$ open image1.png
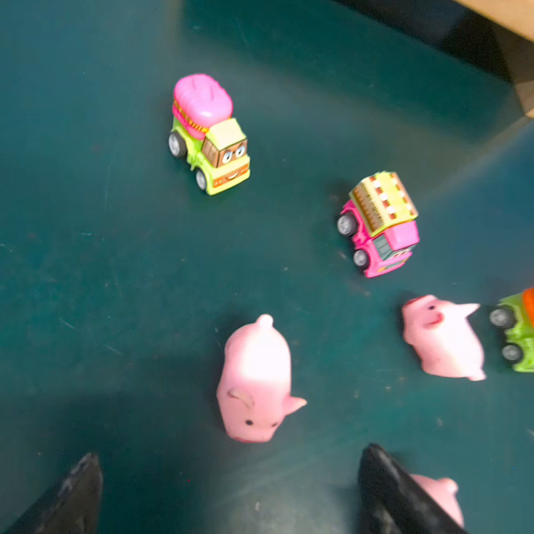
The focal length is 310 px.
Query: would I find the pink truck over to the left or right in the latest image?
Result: Right.
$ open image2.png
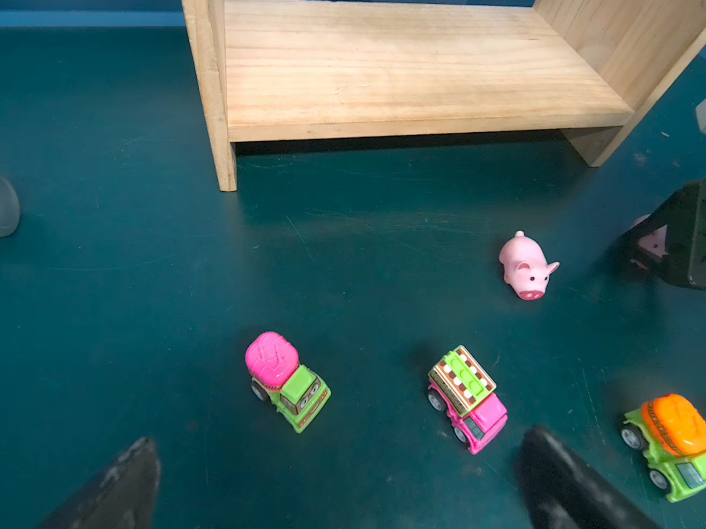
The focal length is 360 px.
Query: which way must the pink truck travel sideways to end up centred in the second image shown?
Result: Left.
